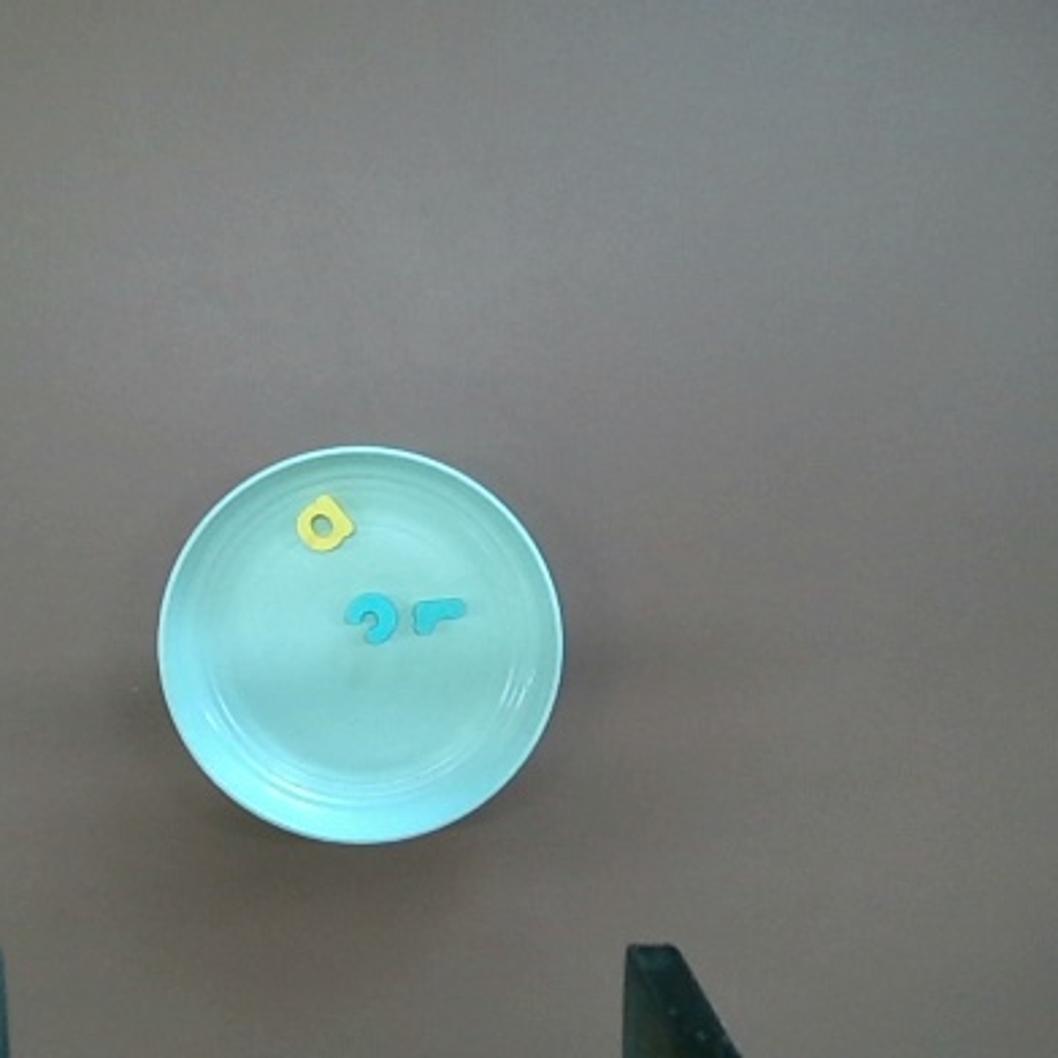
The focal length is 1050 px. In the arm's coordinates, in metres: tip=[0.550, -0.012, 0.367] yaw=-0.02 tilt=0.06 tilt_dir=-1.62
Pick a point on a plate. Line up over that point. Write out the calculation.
Plate: pixel (361, 615)
Going straight down, the gripper lands at: (365, 590)
Gap right in the image ≈ -0.002 m
Gap up in the image ≈ -0.012 m
Image right, in the arm's axes = (cos(yaw), sin(yaw)) = (cos(-0.02), sin(-0.02)) = (1.000, -0.020)
Image up, in the arm's axes = (-sin(yaw), cos(yaw)) = (0.020, 1.000)
Move = gap right × image right + gap up × image up = -0.002 × (1.000, -0.020) + (-0.012) × (0.020, 1.000) = (-0.002, -0.012) m
Target = tip + move = (0.550, -0.012) + (-0.002, -0.012) = (0.548, -0.024) m
Length of the move = √((-0.002)² + (-0.012)²) = 0.012 m
Lined up before moving (within 0.02 m)? 0.012 < 0.02, so yes
